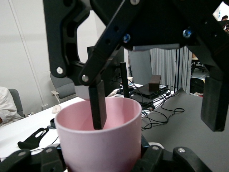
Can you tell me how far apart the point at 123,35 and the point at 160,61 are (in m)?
2.472

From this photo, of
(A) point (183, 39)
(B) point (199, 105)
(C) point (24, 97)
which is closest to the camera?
(A) point (183, 39)

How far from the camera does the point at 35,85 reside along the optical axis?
80.16 inches

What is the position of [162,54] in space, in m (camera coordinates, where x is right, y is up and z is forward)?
(0.790, 0.552, 2.328)

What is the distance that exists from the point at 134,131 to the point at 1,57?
2231mm

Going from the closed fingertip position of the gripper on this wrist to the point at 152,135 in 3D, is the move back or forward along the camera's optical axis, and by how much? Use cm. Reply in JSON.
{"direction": "forward", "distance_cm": 53.6}

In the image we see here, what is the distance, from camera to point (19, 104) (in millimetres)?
1436

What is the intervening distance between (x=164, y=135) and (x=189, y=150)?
0.647 meters

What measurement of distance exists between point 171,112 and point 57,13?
0.905 metres

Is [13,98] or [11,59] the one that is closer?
[13,98]

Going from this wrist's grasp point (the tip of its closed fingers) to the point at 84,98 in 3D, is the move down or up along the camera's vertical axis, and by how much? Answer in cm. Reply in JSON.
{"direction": "up", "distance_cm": 5.2}

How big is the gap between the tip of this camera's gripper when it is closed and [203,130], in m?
0.715

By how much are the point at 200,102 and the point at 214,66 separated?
101.0 centimetres

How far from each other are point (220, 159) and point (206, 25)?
0.649m

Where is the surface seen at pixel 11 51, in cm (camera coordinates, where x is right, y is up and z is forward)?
(-135.6, 47.2, 178.4)

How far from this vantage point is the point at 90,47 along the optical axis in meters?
0.675

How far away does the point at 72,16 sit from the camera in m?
0.102

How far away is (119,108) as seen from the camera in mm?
141

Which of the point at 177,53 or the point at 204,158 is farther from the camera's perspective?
the point at 177,53

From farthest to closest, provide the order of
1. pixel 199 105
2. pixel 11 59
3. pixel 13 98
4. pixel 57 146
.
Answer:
1. pixel 11 59
2. pixel 13 98
3. pixel 199 105
4. pixel 57 146

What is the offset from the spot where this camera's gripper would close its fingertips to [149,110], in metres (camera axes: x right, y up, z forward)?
(0.240, -0.089, 0.763)

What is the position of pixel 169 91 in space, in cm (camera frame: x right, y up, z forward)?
(44.7, -3.4, 114.5)

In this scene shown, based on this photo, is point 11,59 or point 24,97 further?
point 24,97

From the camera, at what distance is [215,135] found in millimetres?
652

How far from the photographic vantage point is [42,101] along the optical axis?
2142 millimetres

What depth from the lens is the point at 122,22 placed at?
3.56 inches

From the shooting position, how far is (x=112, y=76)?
93.1 cm
